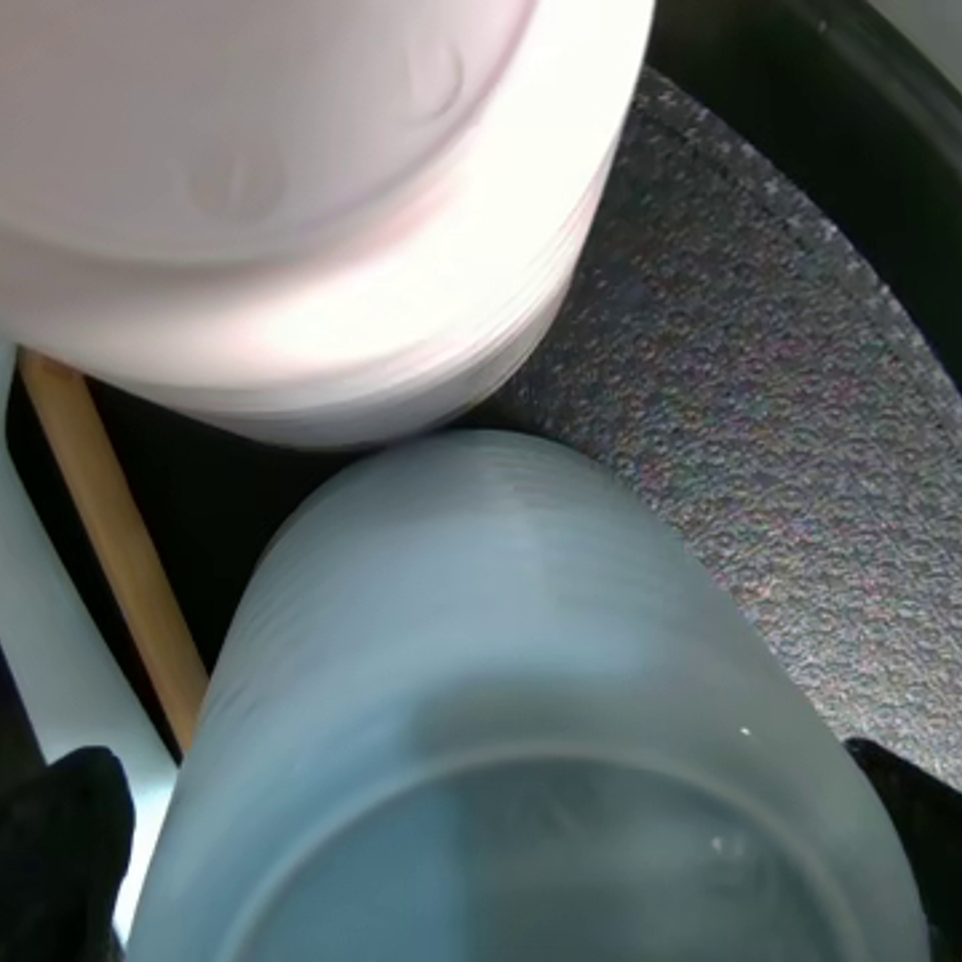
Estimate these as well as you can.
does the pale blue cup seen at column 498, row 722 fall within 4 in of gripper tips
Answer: Yep
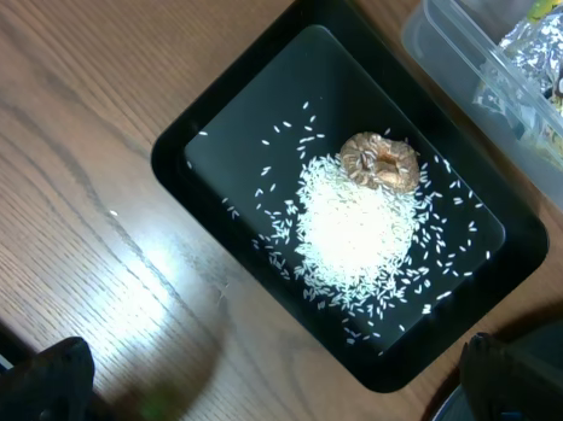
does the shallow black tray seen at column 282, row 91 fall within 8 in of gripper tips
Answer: Nope
